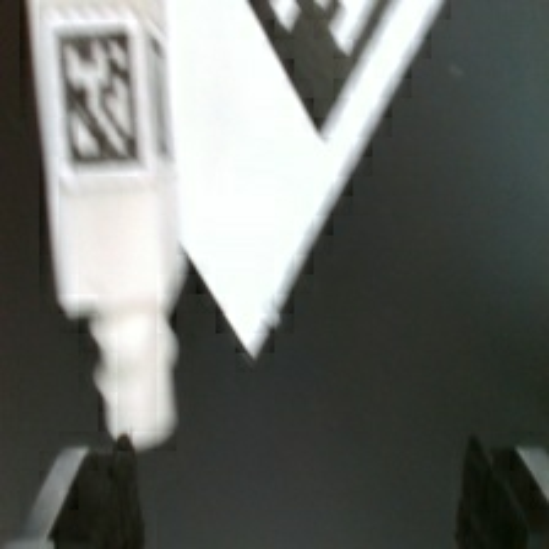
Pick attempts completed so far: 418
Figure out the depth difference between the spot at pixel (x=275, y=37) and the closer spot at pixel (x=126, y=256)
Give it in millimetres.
About 26 mm

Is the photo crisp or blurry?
It is blurry, with fine details smeared and hard to make out.

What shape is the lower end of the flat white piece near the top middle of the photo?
It comes to a sharp, triangular point.

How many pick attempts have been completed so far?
418 pick attempts

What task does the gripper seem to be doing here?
Possibly reaching for a white object

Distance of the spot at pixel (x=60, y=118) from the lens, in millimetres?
About 106 mm

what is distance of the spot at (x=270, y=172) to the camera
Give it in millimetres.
About 141 mm

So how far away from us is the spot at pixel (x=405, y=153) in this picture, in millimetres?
About 144 mm

